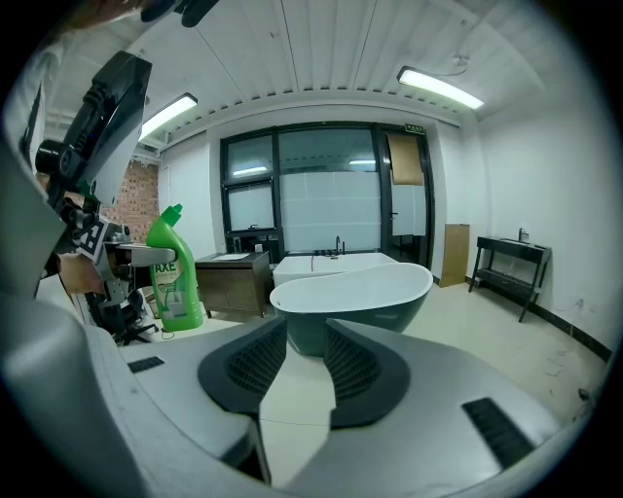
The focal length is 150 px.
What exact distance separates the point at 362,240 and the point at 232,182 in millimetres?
2199

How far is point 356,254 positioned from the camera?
2074mm

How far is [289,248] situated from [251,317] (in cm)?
111.2

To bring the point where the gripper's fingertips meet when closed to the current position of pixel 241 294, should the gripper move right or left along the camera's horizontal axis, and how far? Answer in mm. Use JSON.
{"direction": "left", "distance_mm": 663}

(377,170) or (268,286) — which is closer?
(268,286)

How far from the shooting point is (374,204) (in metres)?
2.032

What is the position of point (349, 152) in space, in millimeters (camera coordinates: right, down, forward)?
(615, -1443, 1927)

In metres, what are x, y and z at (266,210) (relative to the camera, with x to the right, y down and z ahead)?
(-0.644, -0.566, 2.119)

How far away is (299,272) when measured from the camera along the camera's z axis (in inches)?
57.35

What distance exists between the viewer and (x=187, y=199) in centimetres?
183.0

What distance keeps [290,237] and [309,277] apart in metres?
0.947

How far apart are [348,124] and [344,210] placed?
1342mm

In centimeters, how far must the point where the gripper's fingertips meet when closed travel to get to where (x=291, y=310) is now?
84.7

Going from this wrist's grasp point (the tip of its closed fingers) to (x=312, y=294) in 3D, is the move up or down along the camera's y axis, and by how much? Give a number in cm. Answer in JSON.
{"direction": "down", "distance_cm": 38.0}

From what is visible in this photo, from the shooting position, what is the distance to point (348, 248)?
2.172 meters

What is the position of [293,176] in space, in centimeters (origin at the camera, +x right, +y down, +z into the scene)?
(-22.8, -105.4, 201.8)

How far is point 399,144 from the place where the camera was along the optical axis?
5.810ft

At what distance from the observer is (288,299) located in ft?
4.054

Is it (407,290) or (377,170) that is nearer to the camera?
(407,290)

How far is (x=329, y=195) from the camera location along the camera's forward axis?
2.043m

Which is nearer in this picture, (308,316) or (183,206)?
(308,316)

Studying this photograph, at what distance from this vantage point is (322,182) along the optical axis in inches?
79.29

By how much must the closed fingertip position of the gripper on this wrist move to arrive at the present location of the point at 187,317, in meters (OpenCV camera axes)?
(-0.217, 0.075, 0.102)

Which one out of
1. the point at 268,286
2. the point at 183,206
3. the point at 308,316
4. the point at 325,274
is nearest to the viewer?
the point at 308,316

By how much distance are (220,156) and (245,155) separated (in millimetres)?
441

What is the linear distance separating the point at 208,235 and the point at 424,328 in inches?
114.21

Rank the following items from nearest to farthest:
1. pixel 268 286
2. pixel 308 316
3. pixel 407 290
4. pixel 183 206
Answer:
1. pixel 308 316
2. pixel 407 290
3. pixel 268 286
4. pixel 183 206
